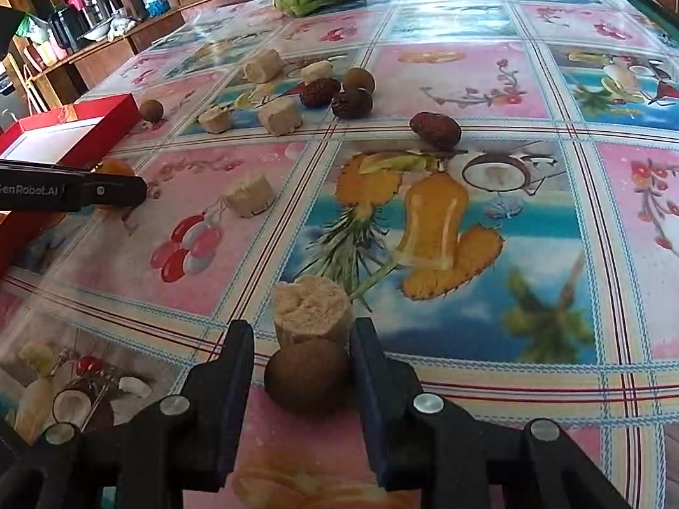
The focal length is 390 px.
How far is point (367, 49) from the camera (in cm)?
32.1
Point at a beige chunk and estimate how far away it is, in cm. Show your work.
Pixel: (310, 308)
Edges: (273, 311), (352, 310)
Size in pixels = √((352 − 273)² + (311 − 310)²) = 79 px
Actual size ≈ 2.6 cm
Distance from the camera = focal length × actual size / size in pixels = 390 × 2.6 / 79 = 12.8 cm
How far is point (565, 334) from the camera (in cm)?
10.5
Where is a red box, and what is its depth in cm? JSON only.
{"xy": [119, 113], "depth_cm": 33.5}
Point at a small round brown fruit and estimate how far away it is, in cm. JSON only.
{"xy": [306, 377], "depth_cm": 10.7}
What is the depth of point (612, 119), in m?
0.171
